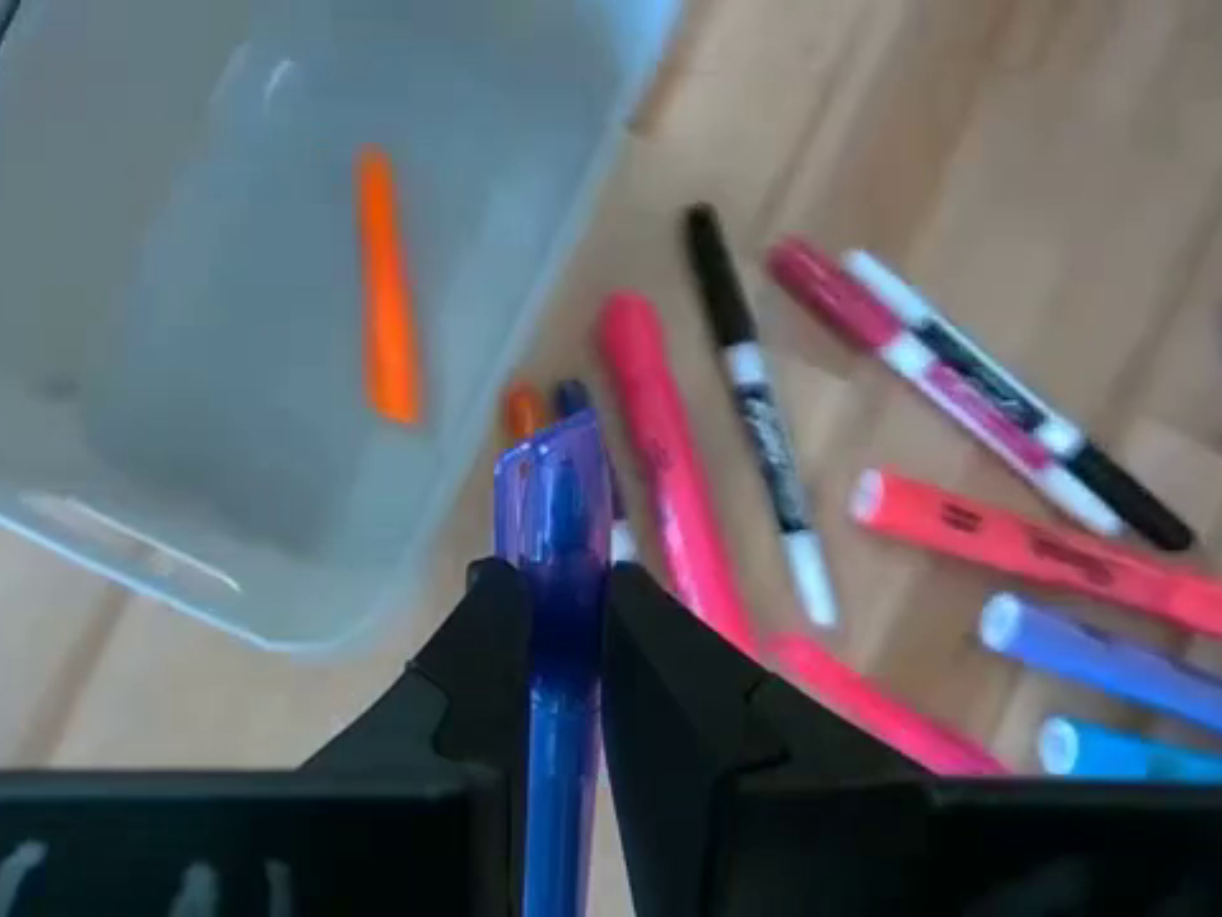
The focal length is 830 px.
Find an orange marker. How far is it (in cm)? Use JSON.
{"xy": [385, 322], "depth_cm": 25.8}
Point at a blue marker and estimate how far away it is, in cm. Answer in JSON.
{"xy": [548, 497], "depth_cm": 10.2}
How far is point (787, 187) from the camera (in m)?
0.268
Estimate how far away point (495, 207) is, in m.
0.267
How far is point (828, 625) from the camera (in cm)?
26.0
